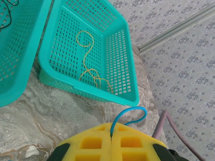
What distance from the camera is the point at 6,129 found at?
21.4 cm

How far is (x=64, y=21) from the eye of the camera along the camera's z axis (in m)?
0.398

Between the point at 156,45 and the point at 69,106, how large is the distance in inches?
26.31

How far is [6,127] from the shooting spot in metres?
0.215

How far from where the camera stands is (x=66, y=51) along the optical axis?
0.363 metres

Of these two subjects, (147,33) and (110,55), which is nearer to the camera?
(110,55)

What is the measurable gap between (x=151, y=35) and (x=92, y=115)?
59.7cm

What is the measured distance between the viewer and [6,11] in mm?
279

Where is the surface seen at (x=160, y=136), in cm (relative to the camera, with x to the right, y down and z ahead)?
(23.5, 25.3, 59.5)

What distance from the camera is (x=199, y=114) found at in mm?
612

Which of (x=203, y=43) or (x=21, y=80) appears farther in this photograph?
(x=203, y=43)

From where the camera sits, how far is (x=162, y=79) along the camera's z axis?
747 mm

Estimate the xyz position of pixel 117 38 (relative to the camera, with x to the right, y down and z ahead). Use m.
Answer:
(0.033, -0.157, 0.483)

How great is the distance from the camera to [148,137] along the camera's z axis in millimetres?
70

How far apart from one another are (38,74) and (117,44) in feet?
0.938

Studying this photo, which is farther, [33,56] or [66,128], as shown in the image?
[66,128]

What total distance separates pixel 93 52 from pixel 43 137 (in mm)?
296
